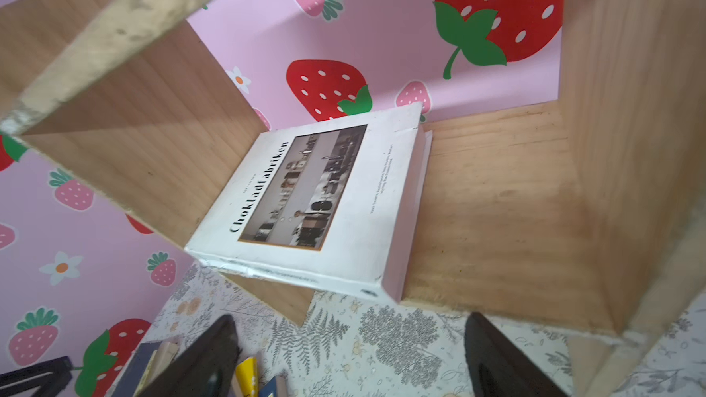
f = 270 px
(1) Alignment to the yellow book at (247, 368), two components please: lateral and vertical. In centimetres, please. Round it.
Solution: 16 centimeters to the left; 37 centimeters down
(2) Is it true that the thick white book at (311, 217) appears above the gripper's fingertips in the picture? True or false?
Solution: true
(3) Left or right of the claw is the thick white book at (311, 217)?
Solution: left
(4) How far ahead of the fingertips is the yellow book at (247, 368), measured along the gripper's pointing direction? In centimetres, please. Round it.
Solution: 20 centimeters
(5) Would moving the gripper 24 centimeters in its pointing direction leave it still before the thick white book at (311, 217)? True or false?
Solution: false
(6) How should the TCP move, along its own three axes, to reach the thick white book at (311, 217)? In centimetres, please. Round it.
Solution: 3 centimeters to the left; 5 centimeters down; 14 centimeters forward
